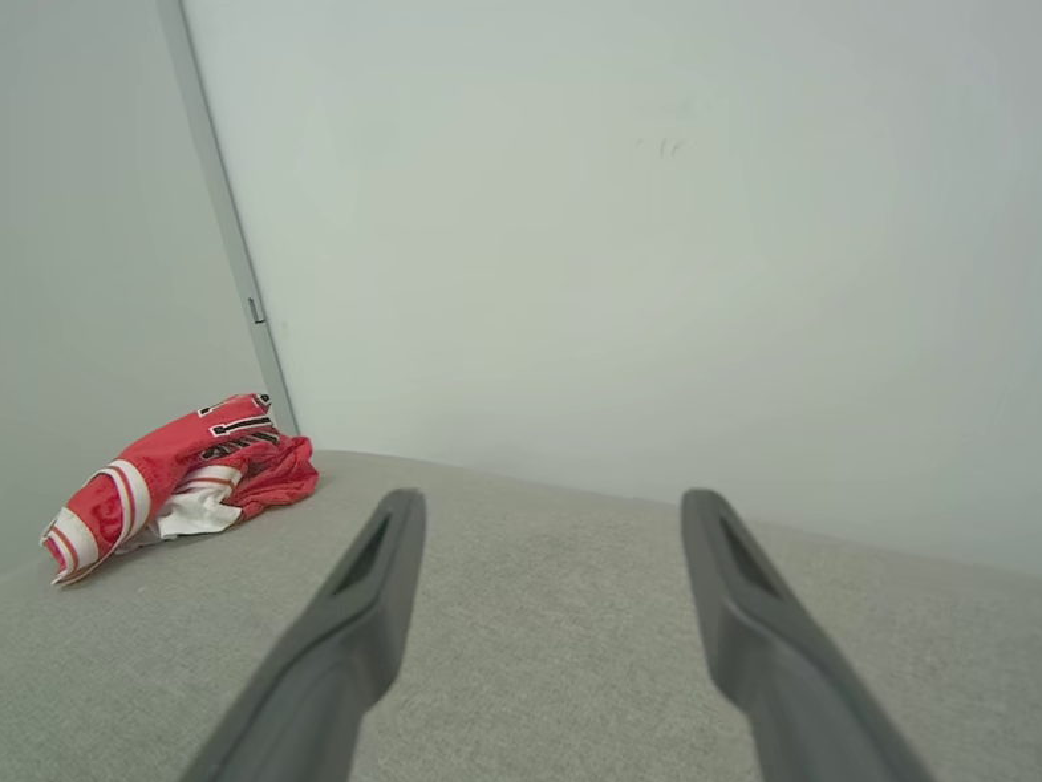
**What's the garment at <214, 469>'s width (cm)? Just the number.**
8.5

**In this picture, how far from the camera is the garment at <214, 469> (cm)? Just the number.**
49.8

